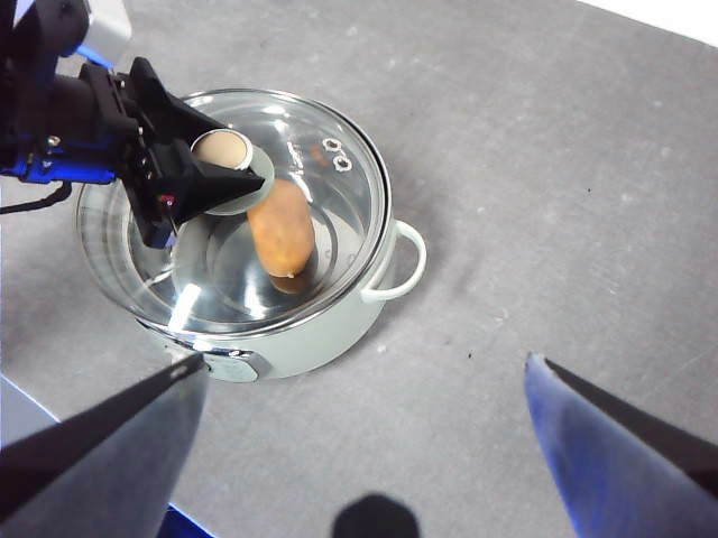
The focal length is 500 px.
Going straight from the spot at pixel x=592, y=327 to the pot at pixel x=324, y=336 covers 27.2 cm.
Judging by eye, the orange-brown potato at pixel x=281, y=231 is 43.5 cm from the camera.
The camera's distance to the spot at pixel x=489, y=22 is greater than its distance to the spot at pixel x=223, y=395 by 20.5 cm.
The pot at pixel x=324, y=336 sits 40.9 cm from the camera.
Between the spot at pixel x=153, y=30 and the spot at pixel x=592, y=327, the one lying at greater depth is the spot at pixel x=153, y=30.
When the spot at pixel x=117, y=155 and the spot at pixel x=537, y=294 are compared by camera distance, the farther is the spot at pixel x=537, y=294.
